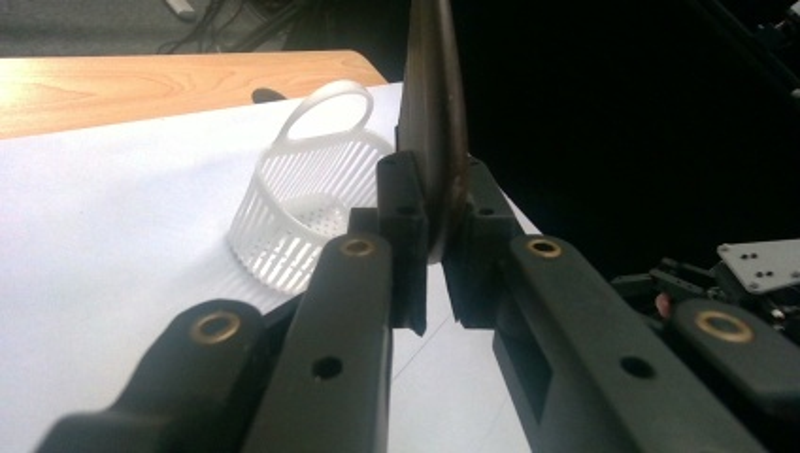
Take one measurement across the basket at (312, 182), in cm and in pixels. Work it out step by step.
Actual size ≈ 15.2 cm
Edge pixels: (244, 264), (370, 114)
Size in pixels = √((370 − 244)² + (264 − 114)²) = 196 px
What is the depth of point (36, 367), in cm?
21.7
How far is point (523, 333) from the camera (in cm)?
7.9
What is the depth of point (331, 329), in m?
0.061
